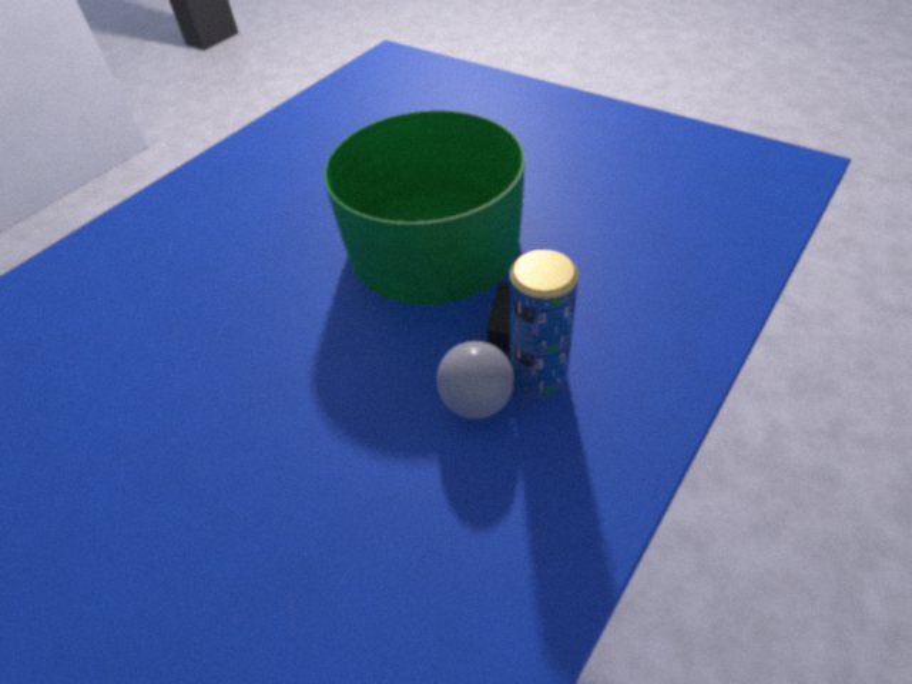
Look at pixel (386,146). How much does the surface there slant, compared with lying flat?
88°
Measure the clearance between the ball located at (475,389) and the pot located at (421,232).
9.6 centimeters
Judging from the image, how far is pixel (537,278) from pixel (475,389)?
10.5 centimeters
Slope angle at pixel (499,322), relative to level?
1°
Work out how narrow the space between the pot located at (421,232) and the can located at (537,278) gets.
9.4 centimeters
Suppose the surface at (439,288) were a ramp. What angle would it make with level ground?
86°
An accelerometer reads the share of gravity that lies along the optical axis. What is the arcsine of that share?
49°
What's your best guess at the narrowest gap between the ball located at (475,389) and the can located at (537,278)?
0.5 centimeters
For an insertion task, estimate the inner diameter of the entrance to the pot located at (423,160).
20.0 centimeters
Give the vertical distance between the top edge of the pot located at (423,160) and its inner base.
10.5 centimeters
